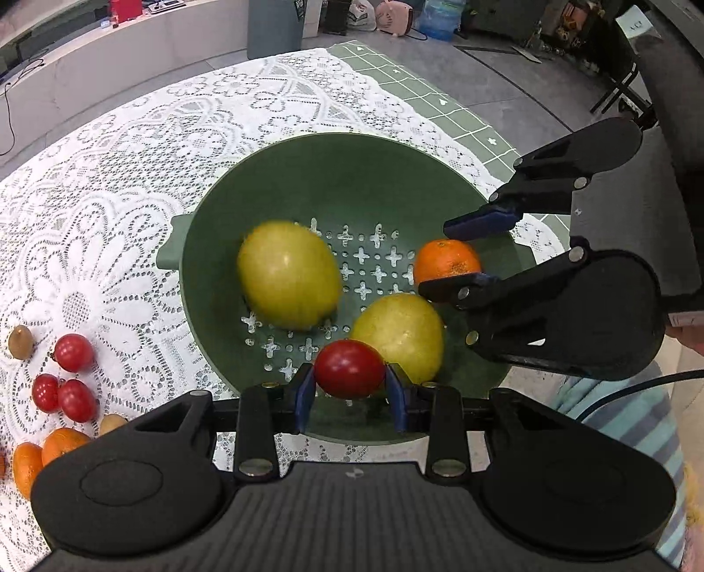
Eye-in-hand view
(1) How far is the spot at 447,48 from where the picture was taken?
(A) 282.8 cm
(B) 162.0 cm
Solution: (B)
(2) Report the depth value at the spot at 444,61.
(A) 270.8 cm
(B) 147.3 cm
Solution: (B)
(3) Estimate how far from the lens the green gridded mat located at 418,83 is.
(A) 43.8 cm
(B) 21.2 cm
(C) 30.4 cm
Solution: (A)
